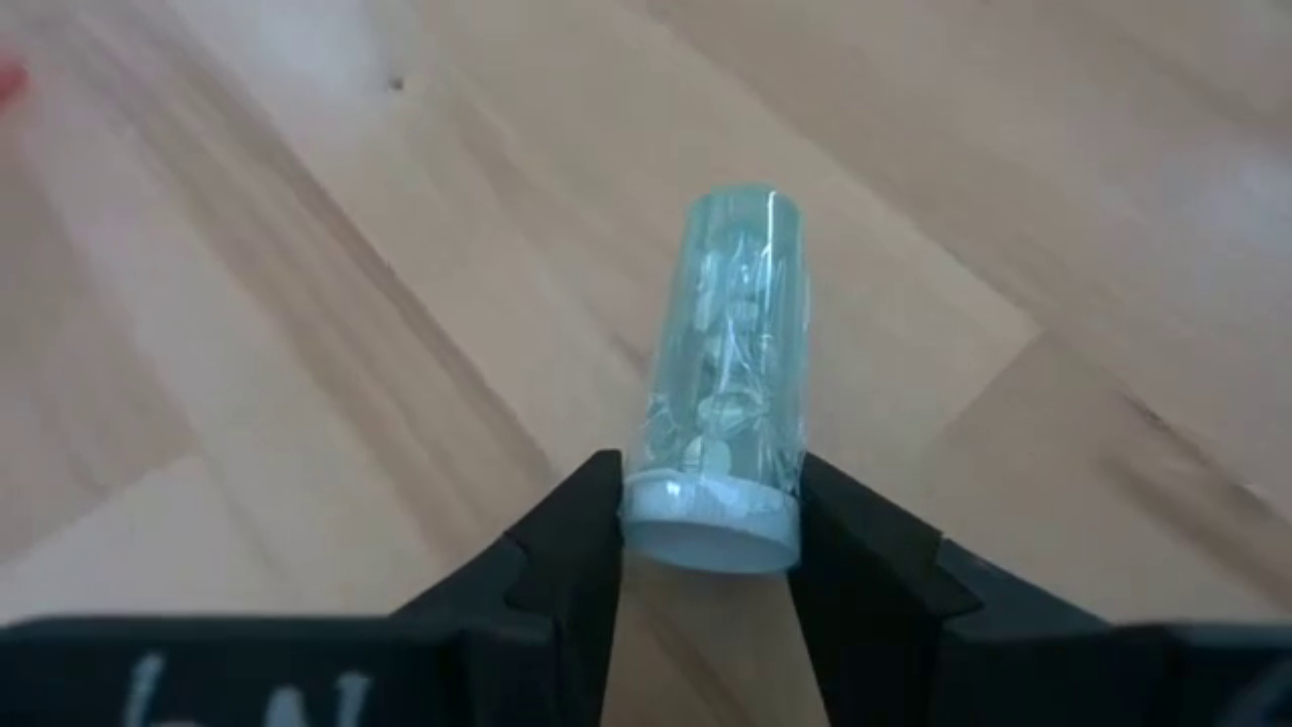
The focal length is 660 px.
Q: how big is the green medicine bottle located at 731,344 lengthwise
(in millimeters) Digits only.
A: 65
